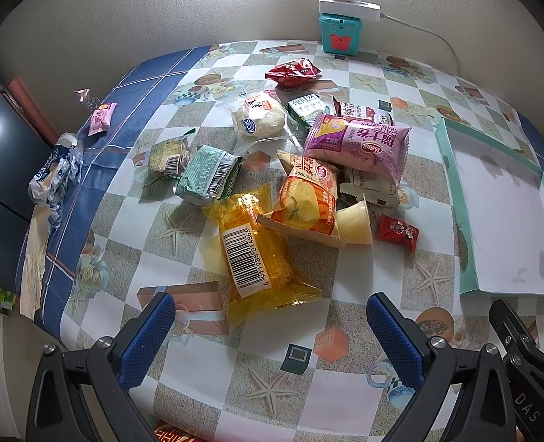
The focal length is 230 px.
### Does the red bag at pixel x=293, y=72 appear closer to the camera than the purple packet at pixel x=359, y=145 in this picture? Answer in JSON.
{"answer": false}

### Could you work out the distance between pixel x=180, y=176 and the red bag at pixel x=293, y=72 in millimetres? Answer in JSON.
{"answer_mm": 210}

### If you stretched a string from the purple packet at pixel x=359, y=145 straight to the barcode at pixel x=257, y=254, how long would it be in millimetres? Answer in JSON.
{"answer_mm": 125}

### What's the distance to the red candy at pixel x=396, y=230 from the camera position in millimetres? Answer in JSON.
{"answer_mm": 186}

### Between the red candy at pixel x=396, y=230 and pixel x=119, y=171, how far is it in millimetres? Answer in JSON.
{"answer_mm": 360}

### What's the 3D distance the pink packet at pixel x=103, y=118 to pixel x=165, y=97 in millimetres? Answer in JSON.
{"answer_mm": 136}

